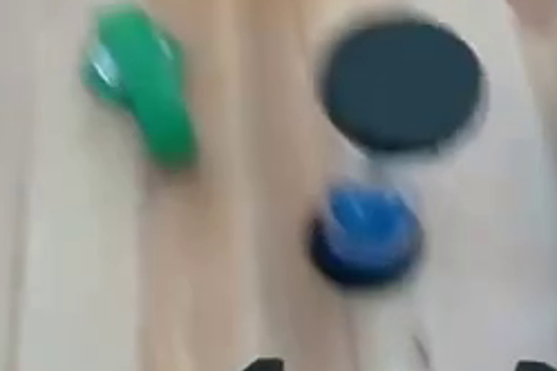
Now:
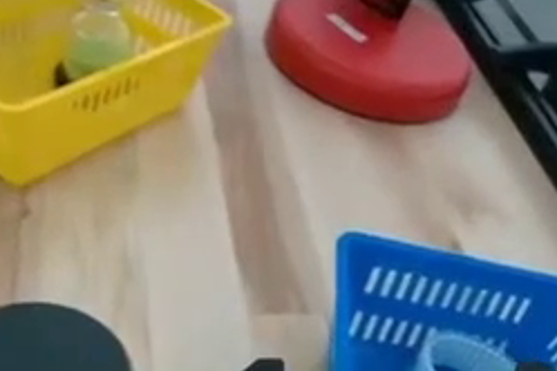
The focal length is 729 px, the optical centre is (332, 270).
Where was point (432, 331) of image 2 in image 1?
out of view
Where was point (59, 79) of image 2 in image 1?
out of view
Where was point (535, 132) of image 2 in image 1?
out of view
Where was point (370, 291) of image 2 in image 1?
out of view
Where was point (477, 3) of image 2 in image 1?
out of view
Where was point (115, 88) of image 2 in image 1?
out of view
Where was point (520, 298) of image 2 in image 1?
out of view
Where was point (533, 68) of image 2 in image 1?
out of view
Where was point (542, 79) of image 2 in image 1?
out of view
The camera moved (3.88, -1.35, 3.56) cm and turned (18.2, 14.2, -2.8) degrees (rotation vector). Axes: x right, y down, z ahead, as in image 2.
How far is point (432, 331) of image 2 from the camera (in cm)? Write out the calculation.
Match in image 1: out of view, so can't triangulate
Depth by eye ≈ 33.0 cm
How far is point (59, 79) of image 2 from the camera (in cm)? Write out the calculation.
Match in image 1: out of view, so can't triangulate
Depth by eye ≈ 39.7 cm
